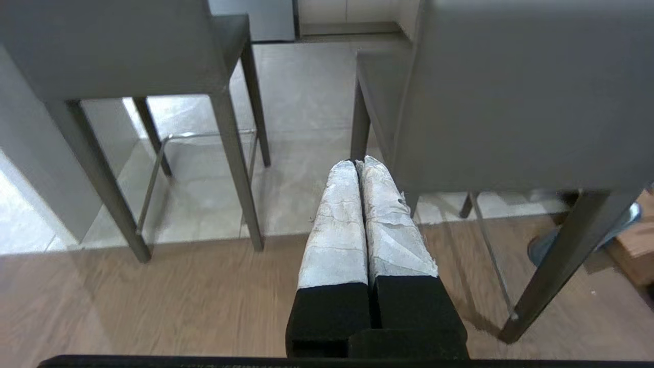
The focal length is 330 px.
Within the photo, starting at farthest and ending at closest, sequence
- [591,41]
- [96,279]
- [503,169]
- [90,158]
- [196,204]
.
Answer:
[196,204]
[96,279]
[90,158]
[503,169]
[591,41]

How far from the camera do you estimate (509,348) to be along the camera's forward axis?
830 millimetres

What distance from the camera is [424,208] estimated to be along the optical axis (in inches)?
46.53

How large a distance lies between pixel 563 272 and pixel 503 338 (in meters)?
0.321

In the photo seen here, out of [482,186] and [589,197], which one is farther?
[589,197]

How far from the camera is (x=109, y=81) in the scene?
0.635 metres

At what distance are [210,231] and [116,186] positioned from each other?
33.5 cm

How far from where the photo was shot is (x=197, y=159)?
137.1 centimetres

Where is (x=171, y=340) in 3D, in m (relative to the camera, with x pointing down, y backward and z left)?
(0.387, -0.842, 0.404)

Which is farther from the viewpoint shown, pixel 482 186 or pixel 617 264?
pixel 617 264

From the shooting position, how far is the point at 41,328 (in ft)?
2.820

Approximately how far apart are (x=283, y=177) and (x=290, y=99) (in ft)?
2.040

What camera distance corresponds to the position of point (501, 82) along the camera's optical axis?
323 mm

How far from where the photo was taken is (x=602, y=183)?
0.442 metres

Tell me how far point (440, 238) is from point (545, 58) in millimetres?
832

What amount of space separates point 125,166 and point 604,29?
150.2cm

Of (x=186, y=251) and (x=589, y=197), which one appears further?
(x=186, y=251)

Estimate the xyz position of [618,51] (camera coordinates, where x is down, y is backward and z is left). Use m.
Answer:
(-0.130, -0.309, -0.272)

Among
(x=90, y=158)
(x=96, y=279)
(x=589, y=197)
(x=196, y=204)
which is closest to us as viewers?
(x=589, y=197)

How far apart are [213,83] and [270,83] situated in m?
1.286

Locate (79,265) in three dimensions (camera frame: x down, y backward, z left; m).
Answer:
(0.230, -0.993, 0.758)

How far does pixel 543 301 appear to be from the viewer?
67.9 centimetres

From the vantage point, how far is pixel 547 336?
85.0 centimetres
